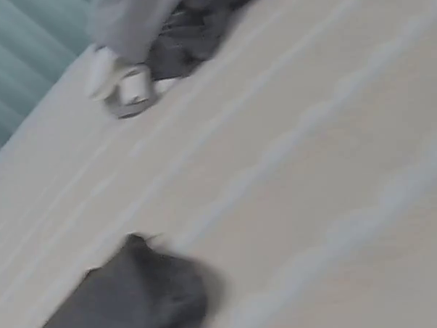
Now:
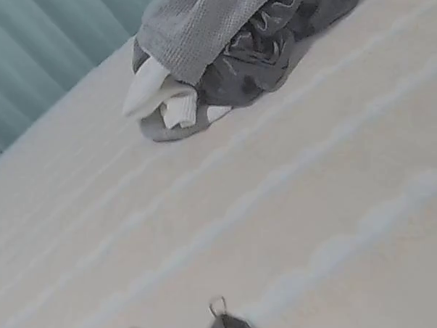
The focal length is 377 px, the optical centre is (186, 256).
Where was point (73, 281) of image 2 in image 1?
[55, 246]
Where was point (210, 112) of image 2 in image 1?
[159, 85]
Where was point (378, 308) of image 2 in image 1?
[266, 219]
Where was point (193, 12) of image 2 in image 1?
[128, 0]
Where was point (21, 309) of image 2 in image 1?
[16, 279]
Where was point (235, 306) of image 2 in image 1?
[167, 238]
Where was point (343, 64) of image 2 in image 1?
[267, 25]
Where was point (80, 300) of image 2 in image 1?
[60, 260]
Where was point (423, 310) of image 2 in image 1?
[299, 215]
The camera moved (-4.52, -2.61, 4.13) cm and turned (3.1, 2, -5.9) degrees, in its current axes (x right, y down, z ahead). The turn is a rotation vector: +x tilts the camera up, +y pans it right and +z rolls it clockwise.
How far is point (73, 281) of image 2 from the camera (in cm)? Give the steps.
In image 1: (55, 246)
Lens distortion: too large to triangulate
Depth ≈ 32.4 cm
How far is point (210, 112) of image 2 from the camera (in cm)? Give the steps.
In image 1: (159, 85)
Lens distortion: too large to triangulate
Depth ≈ 33.9 cm
